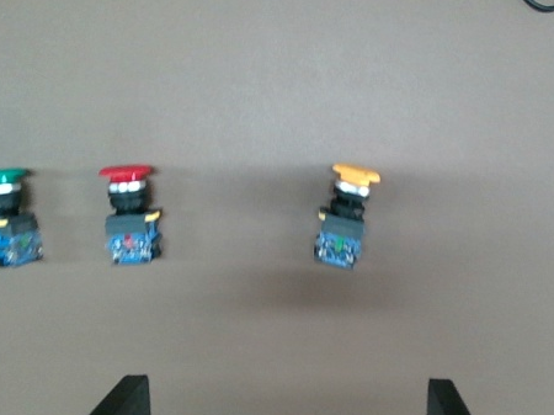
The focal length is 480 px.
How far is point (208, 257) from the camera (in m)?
0.41
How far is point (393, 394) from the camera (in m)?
0.43
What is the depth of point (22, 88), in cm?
38.8
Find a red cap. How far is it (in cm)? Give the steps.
Pixel: (126, 173)
Opposite edges: (100, 176), (150, 170)
Size in pixels = √((150 - 100)² + (176 - 170)²) = 50 px
Actual size ≈ 3.8 cm
Distance from the camera = focal length · actual size / size in pixels = 480 · 3.8 / 50 = 36.5 cm
